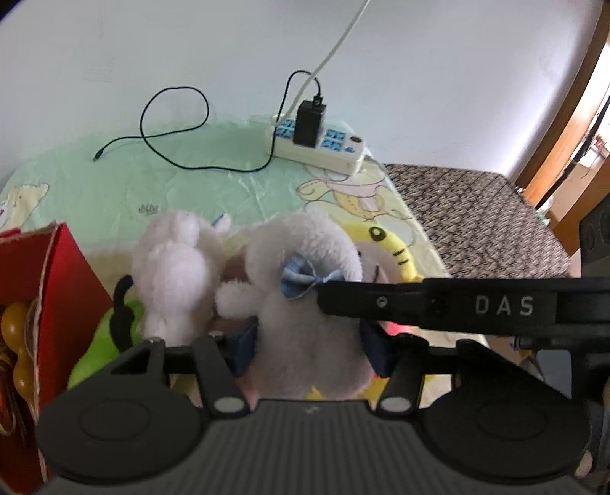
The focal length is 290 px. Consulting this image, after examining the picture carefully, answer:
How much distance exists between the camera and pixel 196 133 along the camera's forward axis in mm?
457

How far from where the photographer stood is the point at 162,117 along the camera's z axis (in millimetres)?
443

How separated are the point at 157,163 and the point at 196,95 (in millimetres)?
162

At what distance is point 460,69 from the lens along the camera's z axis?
20.85 inches

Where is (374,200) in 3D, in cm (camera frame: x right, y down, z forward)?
(9.0, -7.9, 41.8)

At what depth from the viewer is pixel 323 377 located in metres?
0.13

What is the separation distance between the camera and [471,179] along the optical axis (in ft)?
2.67

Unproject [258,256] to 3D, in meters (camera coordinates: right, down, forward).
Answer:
(-0.030, 0.002, 0.151)

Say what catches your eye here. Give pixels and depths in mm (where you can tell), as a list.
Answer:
- blue checked bow (300, 280): 143 mm
- cartoon-print sheet (198, 182): 376 mm
- green plush (95, 347): 126 mm
- power strip (320, 147): 427 mm
- red box (65, 281)
- white plush toy (305, 244): 150 mm

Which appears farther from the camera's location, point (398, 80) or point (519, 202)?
point (519, 202)

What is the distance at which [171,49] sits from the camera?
0.34 meters

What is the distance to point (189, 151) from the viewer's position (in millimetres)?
420

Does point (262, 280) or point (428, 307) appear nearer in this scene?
point (428, 307)

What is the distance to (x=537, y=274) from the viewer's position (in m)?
0.60

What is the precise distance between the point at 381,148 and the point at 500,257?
41.9 centimetres

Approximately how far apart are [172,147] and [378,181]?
36.0 centimetres

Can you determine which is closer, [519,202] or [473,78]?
[473,78]

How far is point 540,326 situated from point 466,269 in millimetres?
556
